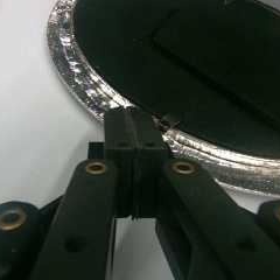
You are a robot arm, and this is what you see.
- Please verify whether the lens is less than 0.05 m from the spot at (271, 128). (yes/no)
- No.
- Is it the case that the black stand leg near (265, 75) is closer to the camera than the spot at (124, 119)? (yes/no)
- No.
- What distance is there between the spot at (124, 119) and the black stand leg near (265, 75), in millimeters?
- 67 mm.
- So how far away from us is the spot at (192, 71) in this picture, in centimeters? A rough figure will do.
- 11 cm.
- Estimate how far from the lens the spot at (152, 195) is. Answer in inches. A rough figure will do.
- 3 in.
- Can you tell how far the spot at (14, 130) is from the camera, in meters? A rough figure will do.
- 0.11 m.
